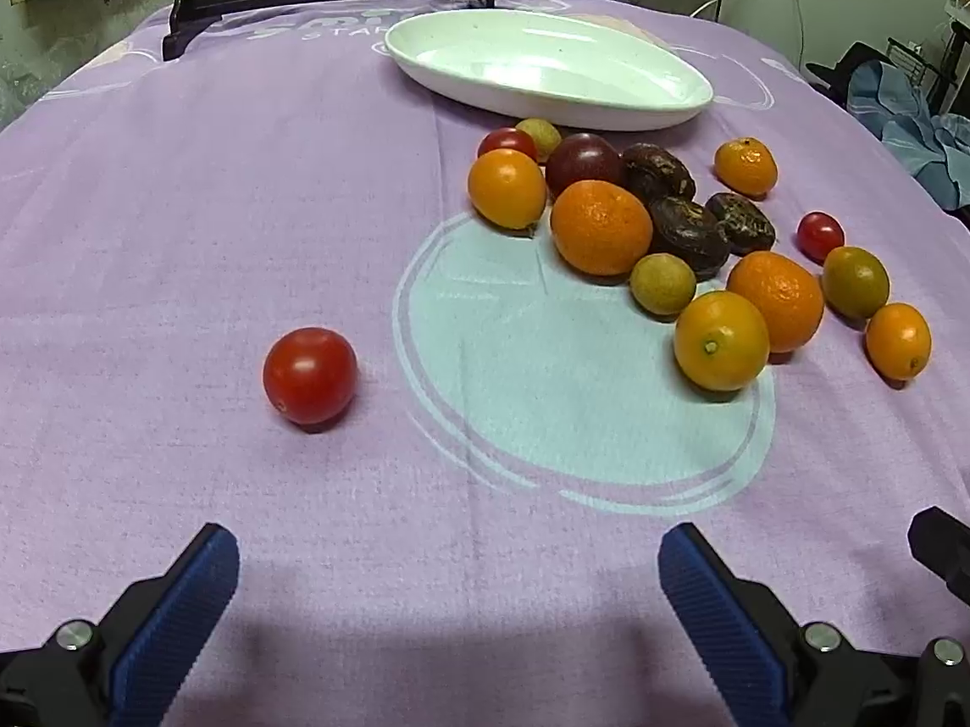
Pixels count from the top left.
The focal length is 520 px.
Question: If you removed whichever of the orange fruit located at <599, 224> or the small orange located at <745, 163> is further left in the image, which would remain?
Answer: The small orange

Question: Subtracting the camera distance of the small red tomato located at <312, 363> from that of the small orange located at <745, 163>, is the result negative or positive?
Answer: Positive

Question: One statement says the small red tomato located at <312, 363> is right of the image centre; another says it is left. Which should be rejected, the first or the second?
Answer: The first

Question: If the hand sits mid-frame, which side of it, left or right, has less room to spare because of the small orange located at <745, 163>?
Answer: Right

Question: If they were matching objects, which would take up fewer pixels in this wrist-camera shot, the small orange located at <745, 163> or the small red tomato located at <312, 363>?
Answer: The small orange

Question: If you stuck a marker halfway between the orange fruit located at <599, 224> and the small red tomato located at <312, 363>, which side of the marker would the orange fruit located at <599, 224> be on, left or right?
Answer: Right

